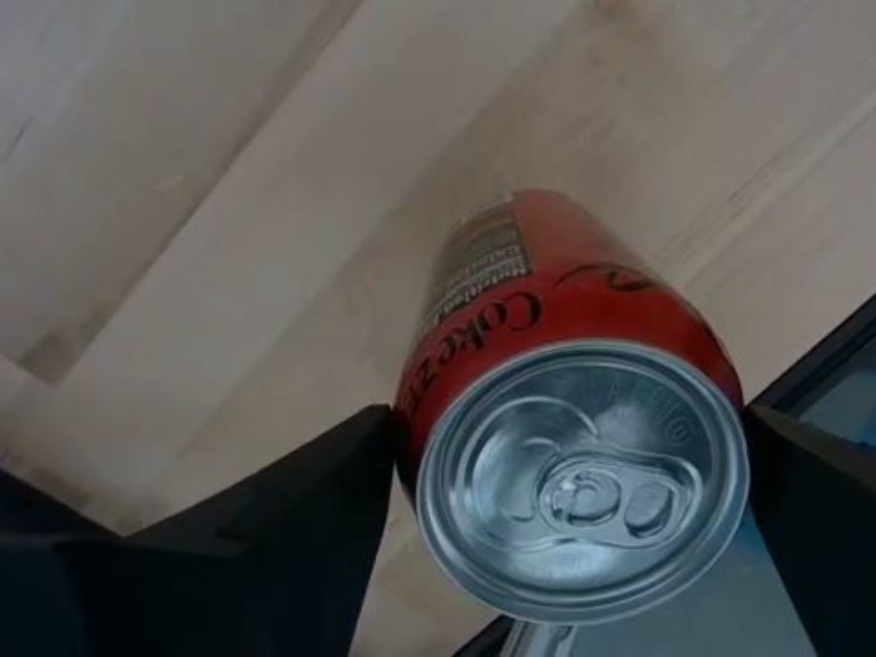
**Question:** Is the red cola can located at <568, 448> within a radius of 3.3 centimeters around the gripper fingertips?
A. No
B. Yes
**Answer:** B

